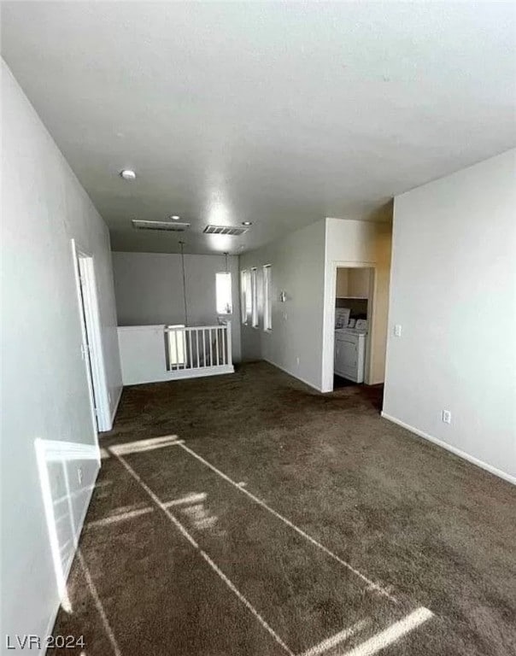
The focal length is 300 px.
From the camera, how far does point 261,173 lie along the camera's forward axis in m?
2.62

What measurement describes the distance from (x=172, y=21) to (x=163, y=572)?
261 centimetres

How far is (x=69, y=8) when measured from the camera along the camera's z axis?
1103 mm

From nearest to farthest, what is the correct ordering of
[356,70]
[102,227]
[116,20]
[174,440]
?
[116,20] → [356,70] → [174,440] → [102,227]

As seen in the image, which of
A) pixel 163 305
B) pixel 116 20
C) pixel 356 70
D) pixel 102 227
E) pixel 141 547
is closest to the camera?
pixel 116 20

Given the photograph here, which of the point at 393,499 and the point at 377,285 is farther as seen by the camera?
the point at 377,285

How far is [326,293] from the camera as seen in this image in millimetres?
4293

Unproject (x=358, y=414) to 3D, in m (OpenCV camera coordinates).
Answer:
(1.26, 1.09, 3.76)

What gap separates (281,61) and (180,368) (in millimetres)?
5075

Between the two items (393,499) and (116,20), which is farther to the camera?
(393,499)

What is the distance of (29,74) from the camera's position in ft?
4.66

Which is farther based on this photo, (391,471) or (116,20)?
(391,471)

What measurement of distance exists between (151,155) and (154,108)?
0.61 meters

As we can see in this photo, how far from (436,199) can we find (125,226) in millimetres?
4201

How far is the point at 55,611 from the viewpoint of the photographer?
4.75 feet

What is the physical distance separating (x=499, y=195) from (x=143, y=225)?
428 cm

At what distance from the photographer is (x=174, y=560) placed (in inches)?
68.6

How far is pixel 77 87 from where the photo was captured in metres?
1.51

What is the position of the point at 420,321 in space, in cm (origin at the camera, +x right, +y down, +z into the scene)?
(170, -7, 312)

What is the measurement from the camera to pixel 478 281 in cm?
255

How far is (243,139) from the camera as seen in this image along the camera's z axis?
2047 mm

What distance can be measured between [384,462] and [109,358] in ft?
11.1

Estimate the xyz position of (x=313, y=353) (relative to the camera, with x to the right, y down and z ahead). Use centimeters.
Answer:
(87, 40, 471)
